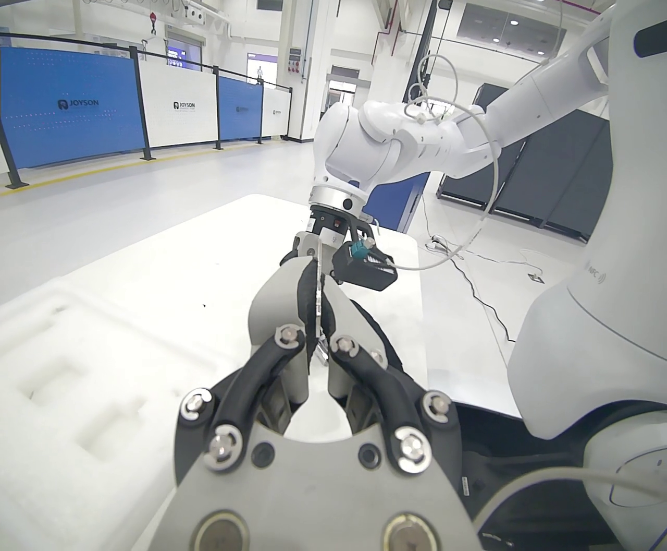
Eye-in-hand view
**Question:** Give the depth of the barrier panels @ x=73, y=126 relative to the camera. Report lengths in centimeters. A rough figure will do. Use a full sentence.
**Answer:** From the lens, the barrier panels @ x=73, y=126 is about 212 centimeters away.

**Question:** The barrier panels @ x=73, y=126 is how far from the spot at x=522, y=226 (centimeters)? A rough figure will do. Use a full sentence.
**Answer:** The spot at x=522, y=226 and the barrier panels @ x=73, y=126 sit about 551 centimeters from each other.

**Question:** In terms of depth, which comes first from the camera: the foam tray @ x=77, y=396 or the spot at x=144, y=183? Use a full sentence.
**Answer:** Comparing how far the foam tray @ x=77, y=396 and the spot at x=144, y=183 are from the camera, the nearer is the foam tray @ x=77, y=396.

**Question:** Is the spot at x=206, y=214 nearer the camera than the spot at x=359, y=93 is?
**Answer:** yes

**Question:** Tell me if the spot at x=120, y=325 is beyond 70 centimeters from the camera.
**Answer:** no

**Question:** From where the camera sits, does the spot at x=223, y=490 lie nearer than the spot at x=522, y=226?
**Answer:** yes

**Question:** What's the z-distance of the spot at x=373, y=265 from the camera (centimeters)? A rough figure will do. Use a full sentence.
**Answer:** The spot at x=373, y=265 appears at a camera distance of 25 centimeters.

**Question:** how far the foam tray @ x=77, y=396 from the spot at x=120, y=325
Report lengths in centimeters. A rough figure will do. Use a full sentence.
**Answer:** The foam tray @ x=77, y=396 and the spot at x=120, y=325 sit about 9 centimeters from each other.

